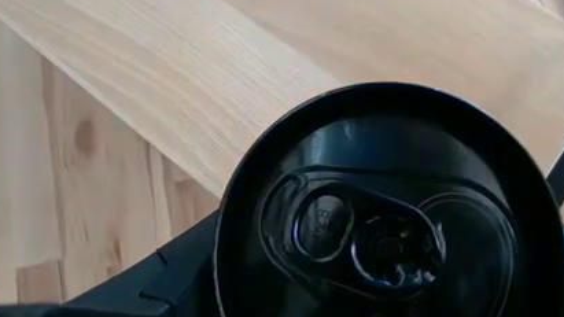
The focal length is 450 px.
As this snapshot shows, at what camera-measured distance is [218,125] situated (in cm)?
25.0

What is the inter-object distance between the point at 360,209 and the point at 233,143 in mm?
181

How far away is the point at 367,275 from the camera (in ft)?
0.22

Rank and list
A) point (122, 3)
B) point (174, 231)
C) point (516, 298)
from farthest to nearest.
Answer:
point (174, 231), point (122, 3), point (516, 298)

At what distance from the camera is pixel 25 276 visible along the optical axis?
404 mm

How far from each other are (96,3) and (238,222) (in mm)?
246

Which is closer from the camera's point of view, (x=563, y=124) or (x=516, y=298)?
(x=516, y=298)

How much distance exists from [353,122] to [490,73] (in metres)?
0.19

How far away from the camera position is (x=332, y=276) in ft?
0.23

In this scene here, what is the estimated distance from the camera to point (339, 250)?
0.07m

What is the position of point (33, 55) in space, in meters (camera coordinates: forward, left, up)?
(0.445, 0.231, 0.097)

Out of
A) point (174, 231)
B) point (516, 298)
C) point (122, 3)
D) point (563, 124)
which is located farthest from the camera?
point (174, 231)

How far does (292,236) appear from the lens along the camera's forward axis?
73 millimetres

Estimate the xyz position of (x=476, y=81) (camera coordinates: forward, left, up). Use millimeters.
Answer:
(229, -106, 42)

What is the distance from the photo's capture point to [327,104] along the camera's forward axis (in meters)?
0.08

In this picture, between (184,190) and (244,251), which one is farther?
(184,190)

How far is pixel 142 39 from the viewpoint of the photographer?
0.27 metres

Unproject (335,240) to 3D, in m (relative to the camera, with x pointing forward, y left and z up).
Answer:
(0.070, -0.009, -0.013)

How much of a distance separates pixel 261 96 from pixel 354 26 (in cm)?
6.6

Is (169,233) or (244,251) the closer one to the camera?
(244,251)

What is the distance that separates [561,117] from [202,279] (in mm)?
222

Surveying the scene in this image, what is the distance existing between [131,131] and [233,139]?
200 mm

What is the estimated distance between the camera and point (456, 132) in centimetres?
7.6
